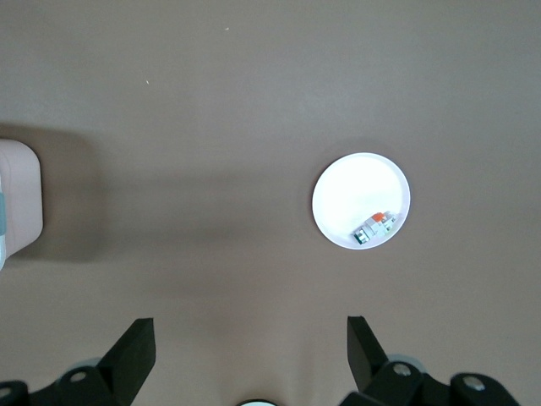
If the box at [17, 204] were pushed to the right in the image, would it end up nearer the photo's centre? -> Yes
Which vertical edge of the frame is the closest one to the plate at [355, 190], right or left? -> Right
Were the box at [17, 204] exchanged with an item placed at the very middle of the picture, in which direction, right or left, would the box at [17, 204] be carried? -> Right
